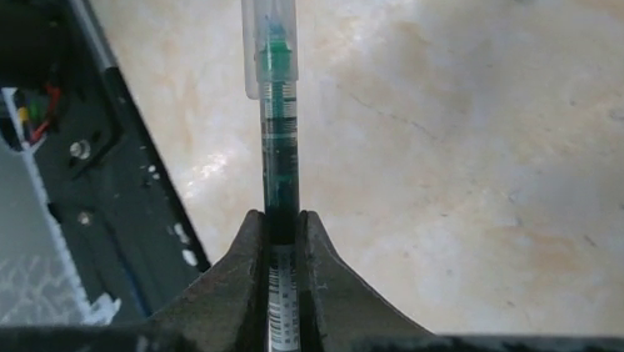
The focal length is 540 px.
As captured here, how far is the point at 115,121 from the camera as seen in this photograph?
366mm

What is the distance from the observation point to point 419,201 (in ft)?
0.838

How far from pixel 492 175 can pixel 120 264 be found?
0.849 ft

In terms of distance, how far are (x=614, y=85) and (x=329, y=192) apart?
0.138 metres

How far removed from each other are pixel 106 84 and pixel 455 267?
26.1 centimetres

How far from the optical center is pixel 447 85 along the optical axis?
0.243 meters

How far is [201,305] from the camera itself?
0.084 m

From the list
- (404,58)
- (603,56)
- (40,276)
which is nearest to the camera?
(603,56)

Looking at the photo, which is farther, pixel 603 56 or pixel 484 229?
pixel 484 229

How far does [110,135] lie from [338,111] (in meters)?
0.174

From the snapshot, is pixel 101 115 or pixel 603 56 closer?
pixel 603 56

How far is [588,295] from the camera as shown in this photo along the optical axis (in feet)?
0.717

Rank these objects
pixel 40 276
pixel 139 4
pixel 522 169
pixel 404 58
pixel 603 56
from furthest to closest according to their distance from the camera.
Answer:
pixel 40 276
pixel 139 4
pixel 404 58
pixel 522 169
pixel 603 56

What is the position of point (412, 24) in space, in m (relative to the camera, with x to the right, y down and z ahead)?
(0.047, -0.071, 0.250)

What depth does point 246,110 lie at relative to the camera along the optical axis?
309mm

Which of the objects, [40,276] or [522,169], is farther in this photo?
[40,276]

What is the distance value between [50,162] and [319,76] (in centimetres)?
24.6

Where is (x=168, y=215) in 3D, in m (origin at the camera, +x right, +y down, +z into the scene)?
(-0.093, 0.025, 0.349)

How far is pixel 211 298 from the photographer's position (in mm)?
86

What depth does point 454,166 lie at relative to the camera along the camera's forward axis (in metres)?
0.244

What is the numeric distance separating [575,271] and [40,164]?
0.378 m

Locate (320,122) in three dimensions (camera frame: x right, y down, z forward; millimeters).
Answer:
(4, -28, 282)

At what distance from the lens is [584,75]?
0.696 feet
